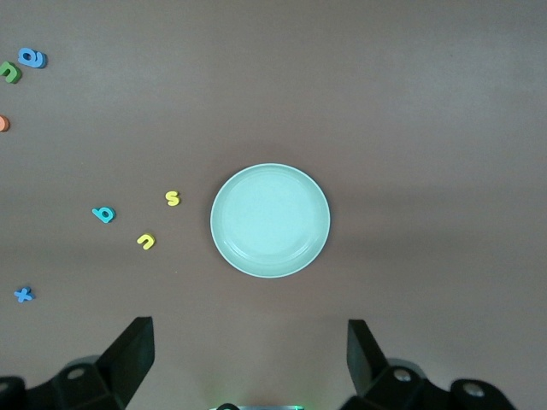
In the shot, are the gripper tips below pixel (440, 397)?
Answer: no
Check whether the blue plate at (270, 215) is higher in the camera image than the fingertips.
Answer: yes
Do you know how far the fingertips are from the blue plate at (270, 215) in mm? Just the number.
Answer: 408
